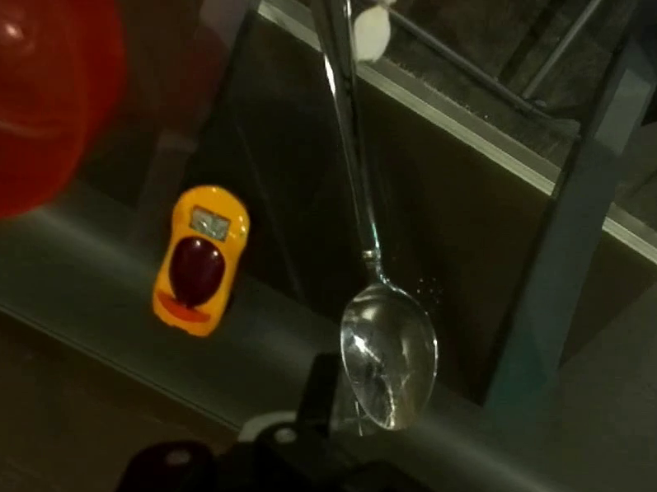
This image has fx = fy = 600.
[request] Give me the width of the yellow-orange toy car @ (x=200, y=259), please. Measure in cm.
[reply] approximately 2.9 cm
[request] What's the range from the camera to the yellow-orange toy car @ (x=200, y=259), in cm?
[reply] approximately 24.8 cm
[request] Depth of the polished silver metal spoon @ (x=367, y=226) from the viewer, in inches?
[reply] approximately 9.8 in
